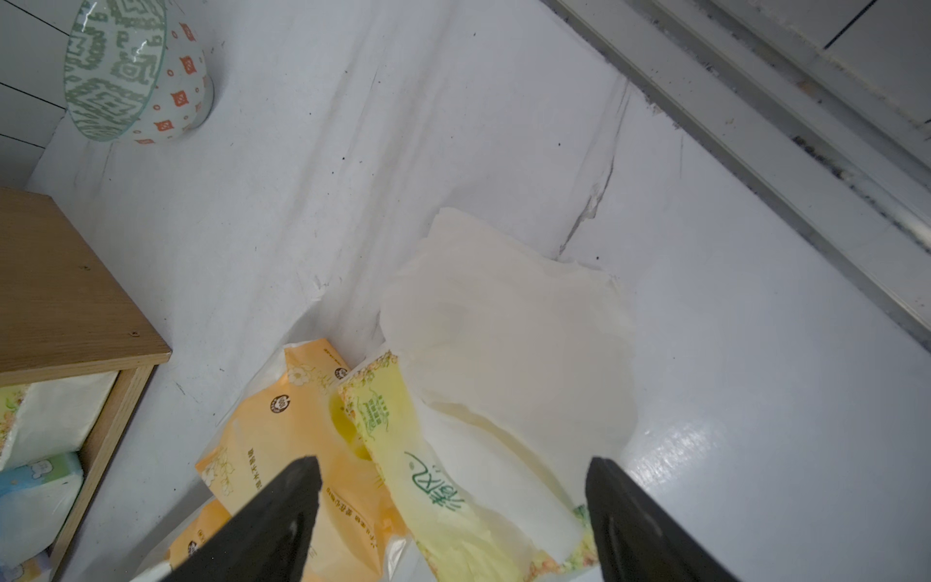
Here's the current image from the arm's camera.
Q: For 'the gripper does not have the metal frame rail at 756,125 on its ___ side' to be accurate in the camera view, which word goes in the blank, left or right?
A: left
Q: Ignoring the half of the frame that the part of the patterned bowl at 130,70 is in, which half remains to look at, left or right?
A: right
